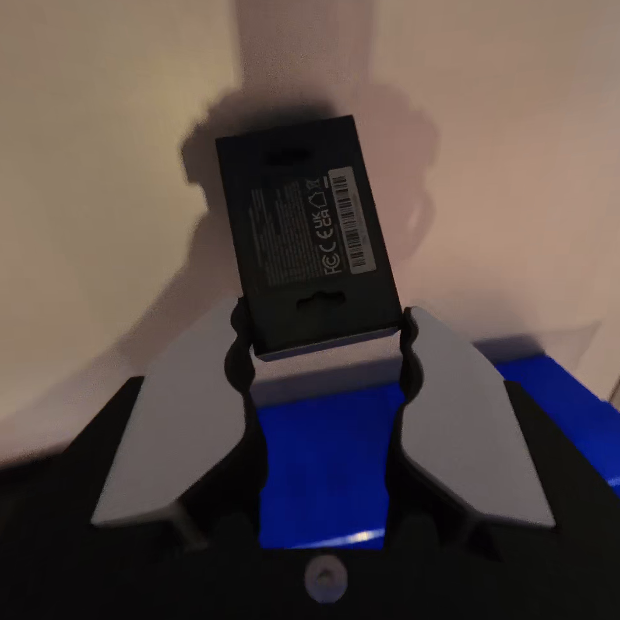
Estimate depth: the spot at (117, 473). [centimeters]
7 centimeters or so.
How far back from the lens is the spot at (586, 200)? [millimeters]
The depth is 188 millimeters.
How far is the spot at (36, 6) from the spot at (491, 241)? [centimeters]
Best guess: 21 centimeters.
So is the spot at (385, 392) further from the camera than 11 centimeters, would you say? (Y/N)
Y
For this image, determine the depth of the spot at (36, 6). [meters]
0.12 meters.
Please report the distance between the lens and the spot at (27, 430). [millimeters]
Its depth is about 236 millimeters.
